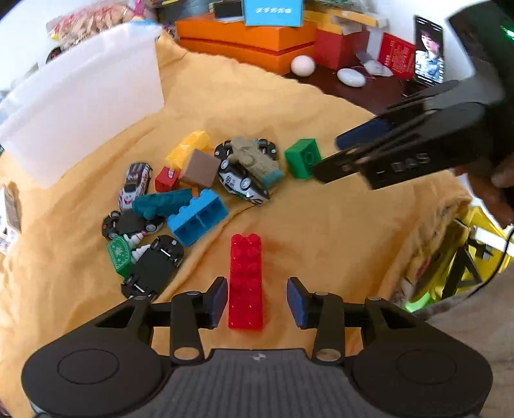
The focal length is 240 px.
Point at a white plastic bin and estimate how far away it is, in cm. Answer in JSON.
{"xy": [102, 86], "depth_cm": 22.0}
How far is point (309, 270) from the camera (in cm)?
18.8
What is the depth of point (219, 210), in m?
0.208
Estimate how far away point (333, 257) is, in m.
0.191
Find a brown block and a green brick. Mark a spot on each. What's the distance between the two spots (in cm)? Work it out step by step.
Brown block: pixel (200, 170), depth ≈ 21.5 cm
Green brick: pixel (302, 156), depth ≈ 22.1 cm
Offset in the image plane ≈ 9.7 cm
Depth offset = 22.1 - 21.5 = 0.6 cm
Total distance = √(offset in the image plane² + depth offset²) = √(9.7² + 0.6²) = 9.7 cm
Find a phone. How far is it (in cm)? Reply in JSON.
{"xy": [429, 67], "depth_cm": 28.5}
